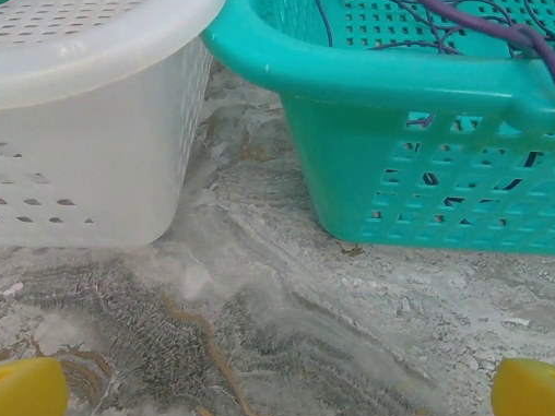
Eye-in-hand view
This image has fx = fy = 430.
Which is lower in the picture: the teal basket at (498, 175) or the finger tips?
the finger tips
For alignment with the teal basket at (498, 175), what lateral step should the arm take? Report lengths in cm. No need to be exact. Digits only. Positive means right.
6
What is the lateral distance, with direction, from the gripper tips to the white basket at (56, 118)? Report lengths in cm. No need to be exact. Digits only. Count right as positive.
-5
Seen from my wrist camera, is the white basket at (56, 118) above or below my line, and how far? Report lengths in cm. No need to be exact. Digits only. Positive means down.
-5
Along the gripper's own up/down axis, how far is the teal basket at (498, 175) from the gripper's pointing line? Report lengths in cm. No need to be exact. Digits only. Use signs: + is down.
-3
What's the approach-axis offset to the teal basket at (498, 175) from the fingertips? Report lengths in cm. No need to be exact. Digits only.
4
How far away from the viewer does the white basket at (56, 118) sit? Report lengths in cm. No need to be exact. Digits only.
9
